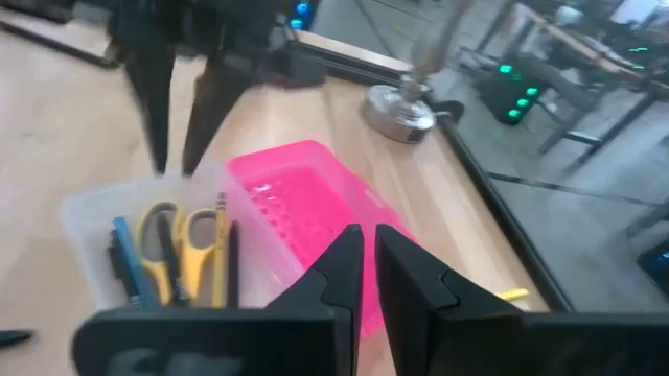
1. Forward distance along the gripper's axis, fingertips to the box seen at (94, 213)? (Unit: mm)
151
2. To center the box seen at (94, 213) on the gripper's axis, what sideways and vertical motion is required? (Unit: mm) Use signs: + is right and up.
-203, -59
